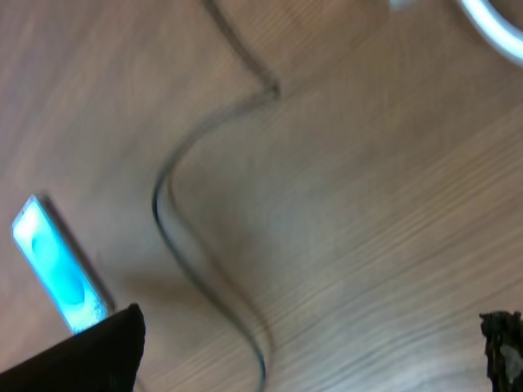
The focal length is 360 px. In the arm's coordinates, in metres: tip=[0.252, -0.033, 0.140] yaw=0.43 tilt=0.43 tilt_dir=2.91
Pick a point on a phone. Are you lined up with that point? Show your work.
Phone: at (52, 253)
Where the gripper would land: (397, 213)
Error right in the image ≈ -0.352 m
Error up in the image ≈ -0.070 m
Image right, in the arm's axes = (cos(yaw), sin(yaw)) = (cos(0.43), sin(0.43)) = (0.909, 0.417)
Image up, in the arm's axes = (-sin(yaw), cos(yaw)) = (-0.417, 0.909)
Move = error right × image right + error up × image up = -0.352 × (0.909, 0.417) + (-0.070) × (-0.417, 0.909) = (-0.291, -0.210) m
Target = tip + move = (0.252, -0.033) + (-0.291, -0.210) = (-0.039, -0.243) m
Length of the move = √((-0.291)² + (-0.210)²) = 0.359 m
Lined up (within 0.02 m)? 0.359 ≥ 0.02, so no
